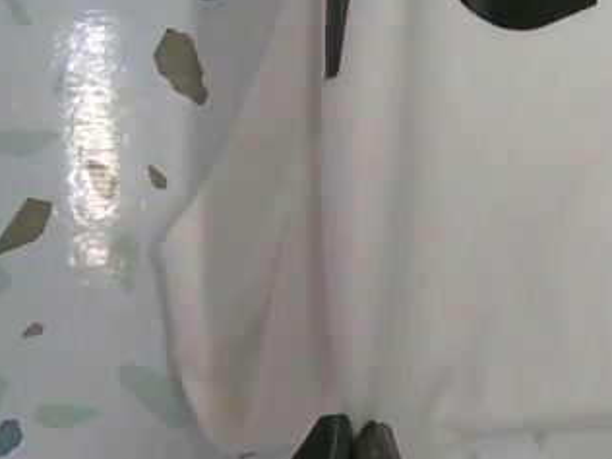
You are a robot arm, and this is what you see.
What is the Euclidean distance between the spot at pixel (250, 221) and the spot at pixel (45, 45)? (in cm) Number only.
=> 6.6
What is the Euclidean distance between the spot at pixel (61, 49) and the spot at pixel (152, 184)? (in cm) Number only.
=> 3.9
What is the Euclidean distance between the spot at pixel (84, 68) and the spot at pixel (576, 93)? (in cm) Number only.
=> 12.3
